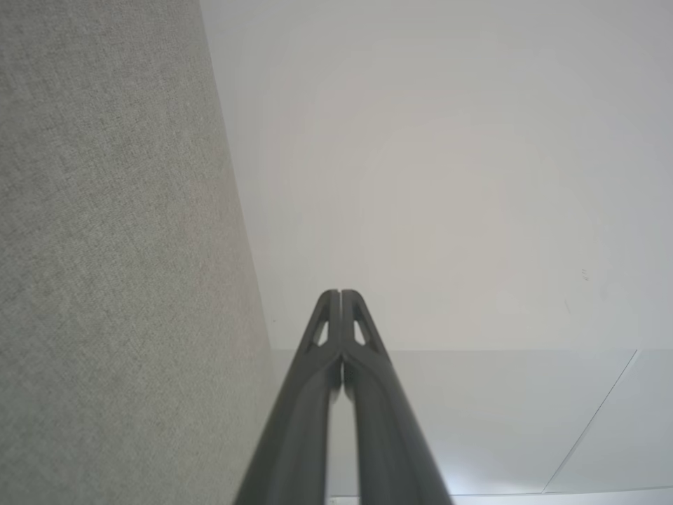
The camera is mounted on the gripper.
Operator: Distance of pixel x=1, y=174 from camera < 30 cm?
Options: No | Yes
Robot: Yes
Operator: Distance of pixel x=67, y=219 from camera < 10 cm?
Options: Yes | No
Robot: No
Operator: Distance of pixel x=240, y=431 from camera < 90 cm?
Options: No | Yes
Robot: Yes
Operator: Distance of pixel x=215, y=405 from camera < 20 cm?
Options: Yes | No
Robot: No
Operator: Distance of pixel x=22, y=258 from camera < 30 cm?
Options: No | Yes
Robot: Yes
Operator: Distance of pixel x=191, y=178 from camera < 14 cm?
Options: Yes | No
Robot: No
